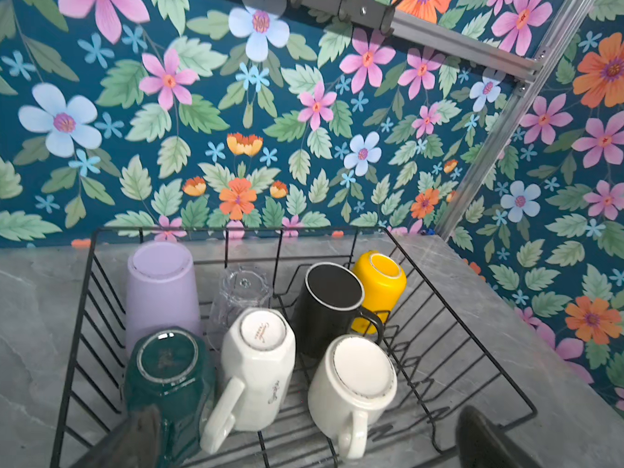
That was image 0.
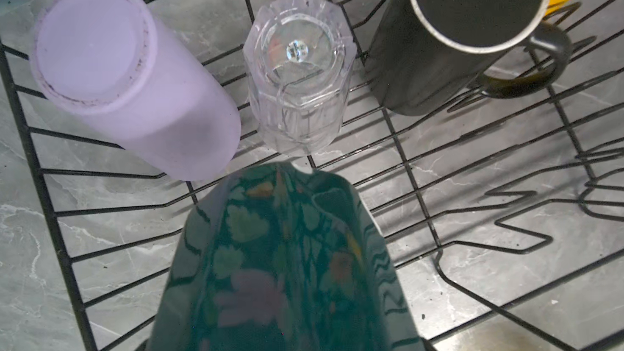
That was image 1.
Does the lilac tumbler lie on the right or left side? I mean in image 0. left
